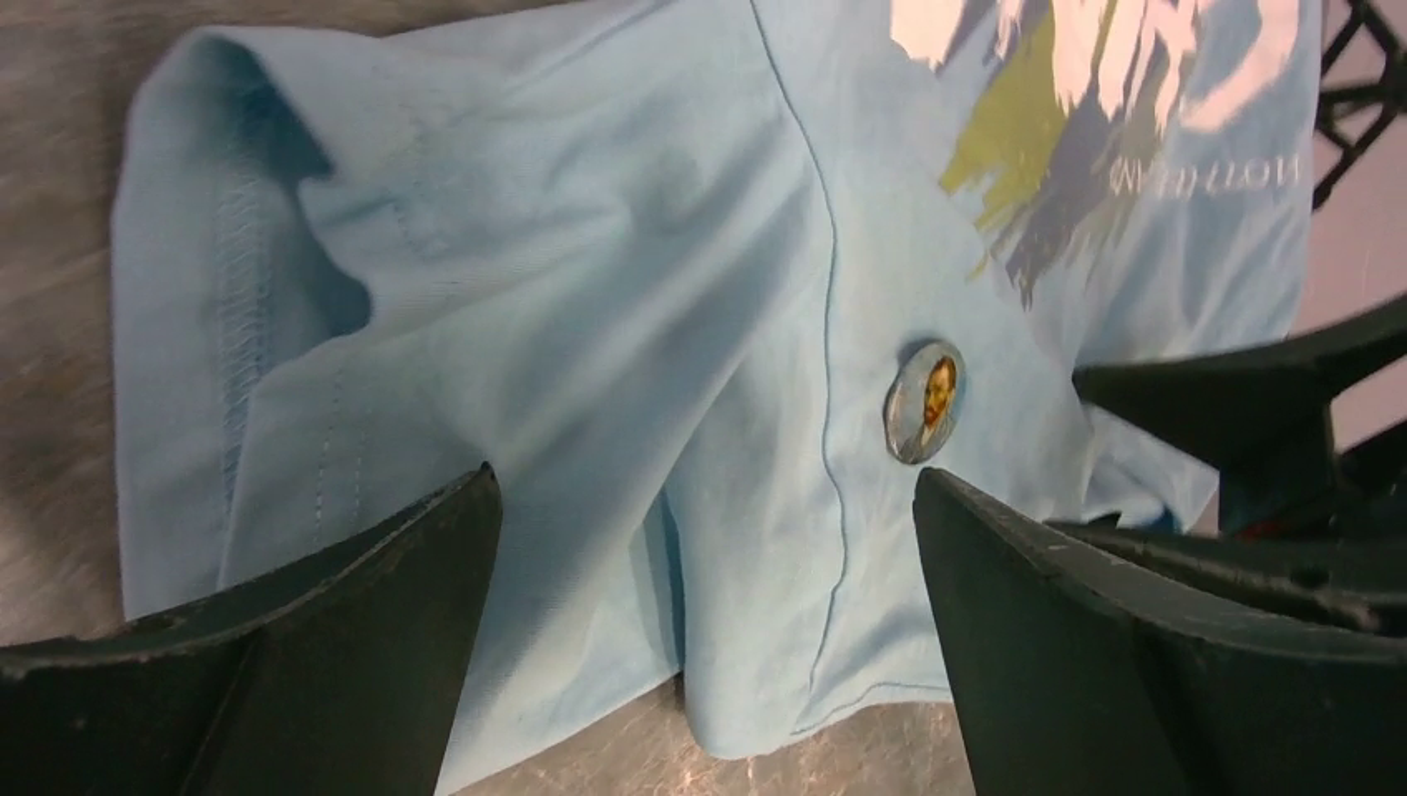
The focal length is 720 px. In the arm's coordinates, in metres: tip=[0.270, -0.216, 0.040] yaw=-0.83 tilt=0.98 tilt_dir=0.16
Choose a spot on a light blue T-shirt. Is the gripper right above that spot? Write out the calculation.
Light blue T-shirt: at (569, 241)
Where the gripper would land: (642, 472)
Gap right in the image ≈ -0.014 m
Gap up in the image ≈ 0.052 m
Image right, in the arm's axes = (cos(yaw), sin(yaw)) = (cos(-0.83), sin(-0.83)) = (0.675, -0.738)
Image up, in the arm's axes = (-sin(yaw), cos(yaw)) = (0.738, 0.675)
Move = gap right × image right + gap up × image up = -0.014 × (0.675, -0.738) + 0.052 × (0.738, 0.675) = (0.029, 0.045) m
Target = tip + move = (0.270, -0.216) + (0.029, 0.045) = (0.299, -0.171) m
Distance to move = √(0.029² + 0.045²) = 0.054 m
Lined up (within 0.02 m)? 0.054 ≥ 0.02, so no
